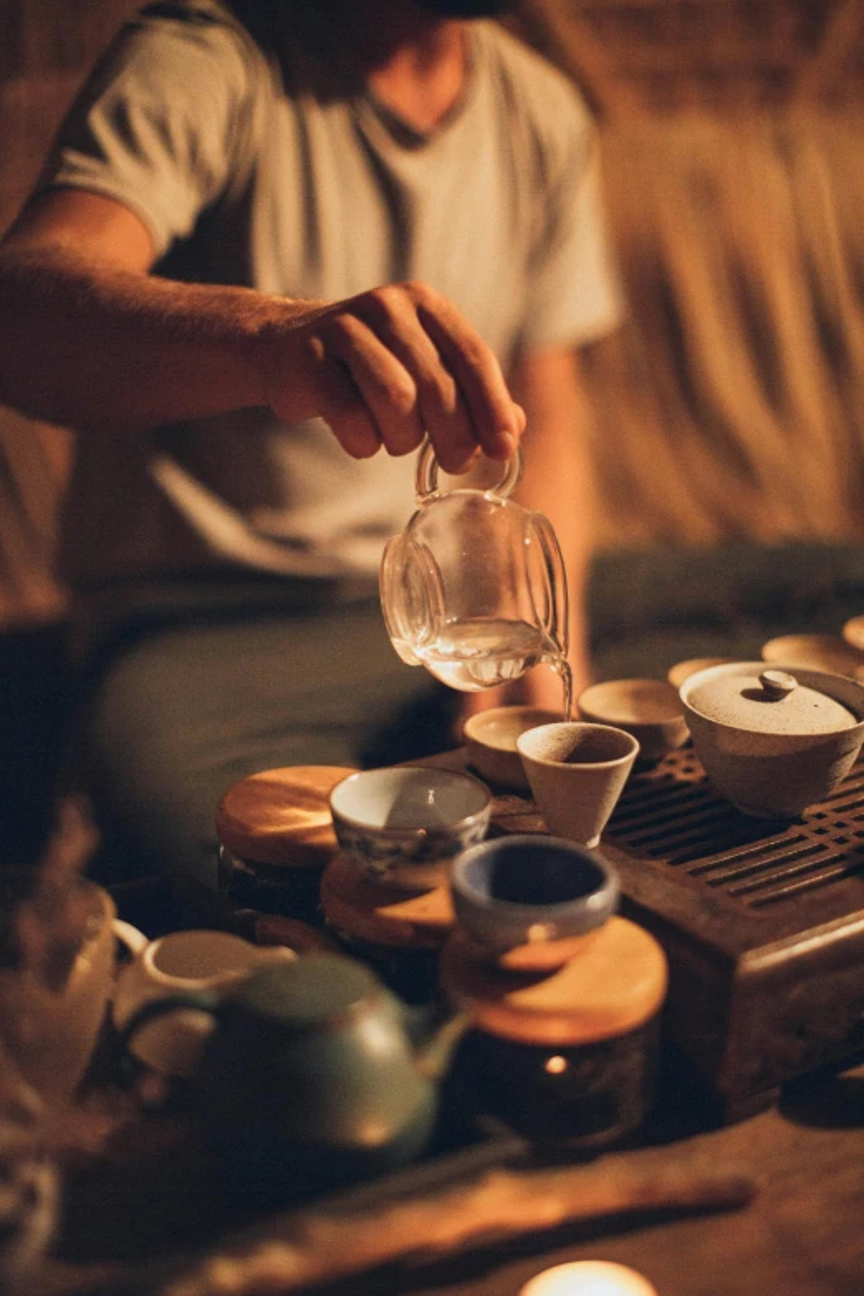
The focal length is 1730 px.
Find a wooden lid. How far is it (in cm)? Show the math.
Location: (563, 990)
Opposite edges: (449, 997), (666, 982)
Size in the image = √((666 − 449)² + (997 − 982)²) = 218 px
Actual size ≈ 8.9 cm
Depth = focal length × actual size / size in the image = 1730 × 8.9 / 218 = 70.6 cm
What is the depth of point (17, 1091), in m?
0.68
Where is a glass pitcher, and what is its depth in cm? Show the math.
Location: (474, 585)
Opposite edges: (427, 442), (504, 681)
Size in the image = √((504 − 427)² + (681 − 442)²) = 251 px
Actual size ≈ 13.6 cm
Depth = focal length × actual size / size in the image = 1730 × 13.6 / 251 = 93.7 cm
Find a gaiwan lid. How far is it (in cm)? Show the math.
Location: (767, 702)
Opposite edges: (686, 689), (858, 717)
Size in the image = √((858 − 686)² + (717 − 689)²) = 174 px
Actual size ≈ 8.8 cm
Depth = focal length × actual size / size in the image = 1730 × 8.8 / 174 = 87.5 cm
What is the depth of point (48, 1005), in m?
0.70
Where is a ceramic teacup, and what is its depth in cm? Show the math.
Location: (184, 979)
Opposite edges: (131, 1050), (237, 936)
Size in the image = √((237 − 131)² + (1050 − 936)²) = 156 px
Actual size ≈ 6.6 cm
Depth = focal length × actual size / size in the image = 1730 × 6.6 / 156 = 73.2 cm
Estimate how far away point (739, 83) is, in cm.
217.4
